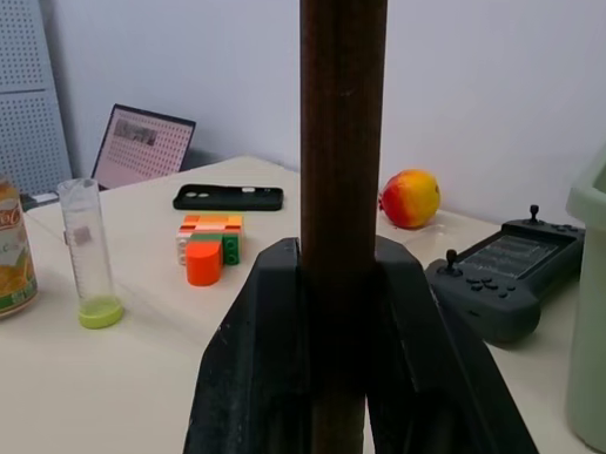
Can you tell if the rod is closer to the camera than the spot at (x=489, y=316)? Yes.
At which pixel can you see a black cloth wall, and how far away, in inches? I'd need a view that shows the black cloth wall, and this one doesn't.
